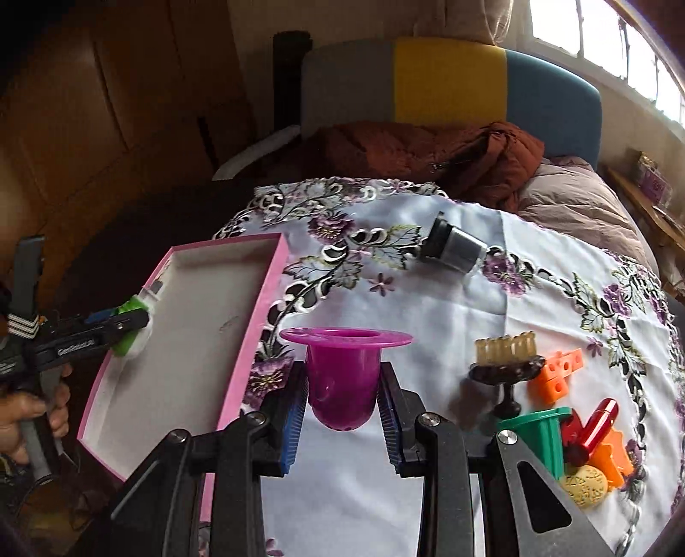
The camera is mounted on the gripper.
distance the orange block located at column 557, row 377 to the purple flanged cup located at column 346, row 339 ... 20 centimetres.
the black-capped jar located at column 454, row 251 range from camera ... 25 centimetres.
measured depth of the purple flanged cup located at column 346, row 339 ... 10 centimetres.
the orange block located at column 557, row 377 camera depth ... 16 centimetres.
depth to the embroidered cloth located at column 428, row 309 ... 25 centimetres.
distance between the black-capped jar located at column 454, row 251 and the green cup located at column 540, row 433 ... 19 centimetres.
3D distance between the spot at column 430, row 353 and the spot at column 309, row 132 ... 100 centimetres.
